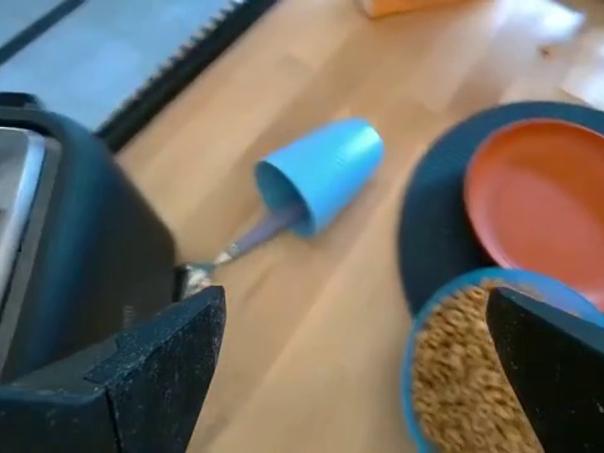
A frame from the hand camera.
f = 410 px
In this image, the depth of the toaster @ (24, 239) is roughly 0.181 metres.
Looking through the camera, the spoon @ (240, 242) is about 0.374 metres away.
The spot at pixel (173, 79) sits 0.428 metres from the camera.
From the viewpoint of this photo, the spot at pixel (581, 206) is 0.395 metres away.
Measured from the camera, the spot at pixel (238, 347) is 0.338 metres away.
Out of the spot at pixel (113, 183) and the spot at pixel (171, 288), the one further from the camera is the spot at pixel (171, 288).
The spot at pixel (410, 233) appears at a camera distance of 0.384 metres.
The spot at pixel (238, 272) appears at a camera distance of 0.364 metres.
